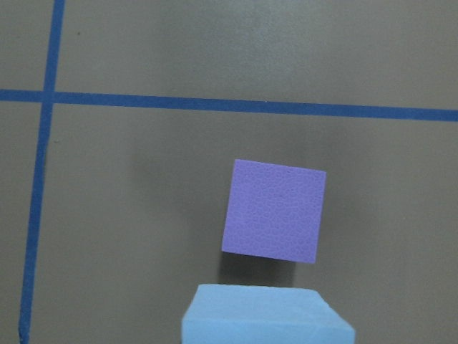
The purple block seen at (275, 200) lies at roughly 21 centimeters from the camera.
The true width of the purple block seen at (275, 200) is 6 centimeters.
